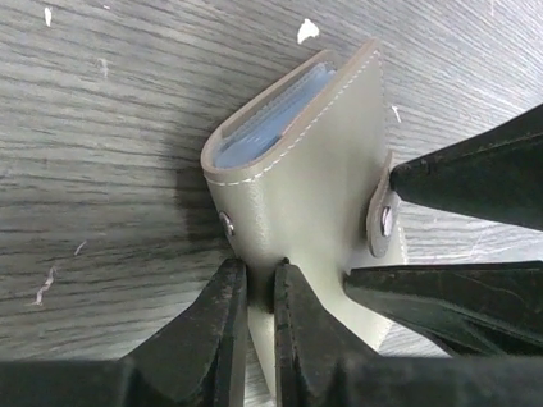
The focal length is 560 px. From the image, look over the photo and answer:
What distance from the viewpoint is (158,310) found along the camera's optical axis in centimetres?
14.5

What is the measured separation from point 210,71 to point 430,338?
0.101 m

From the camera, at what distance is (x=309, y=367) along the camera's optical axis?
7.9cm

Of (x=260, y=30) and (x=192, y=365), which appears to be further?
(x=260, y=30)

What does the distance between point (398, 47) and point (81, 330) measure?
5.95 inches

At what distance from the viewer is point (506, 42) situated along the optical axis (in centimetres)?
28.9

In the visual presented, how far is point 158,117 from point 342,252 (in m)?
0.067

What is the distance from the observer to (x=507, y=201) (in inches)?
6.58

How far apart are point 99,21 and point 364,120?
0.078 meters

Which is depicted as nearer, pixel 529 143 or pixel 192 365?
pixel 192 365

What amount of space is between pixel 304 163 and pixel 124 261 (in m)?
0.050

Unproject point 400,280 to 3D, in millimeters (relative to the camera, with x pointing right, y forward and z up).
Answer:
(35, 150, -21)

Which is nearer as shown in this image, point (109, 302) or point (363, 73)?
point (109, 302)

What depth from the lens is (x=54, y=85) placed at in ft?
0.369

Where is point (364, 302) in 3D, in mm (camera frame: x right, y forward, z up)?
(28, 169, -30)

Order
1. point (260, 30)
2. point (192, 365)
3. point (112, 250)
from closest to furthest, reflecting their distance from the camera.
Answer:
point (192, 365)
point (112, 250)
point (260, 30)

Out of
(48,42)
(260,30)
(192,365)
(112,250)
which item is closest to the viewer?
(192,365)

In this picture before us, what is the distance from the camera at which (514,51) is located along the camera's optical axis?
299mm

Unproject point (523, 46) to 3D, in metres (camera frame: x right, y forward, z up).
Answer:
(0.139, 0.307, 0.086)

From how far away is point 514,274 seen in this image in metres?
0.122

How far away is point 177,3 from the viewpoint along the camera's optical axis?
131mm

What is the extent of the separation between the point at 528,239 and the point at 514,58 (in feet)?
0.482

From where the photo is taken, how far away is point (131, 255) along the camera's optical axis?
0.445 ft
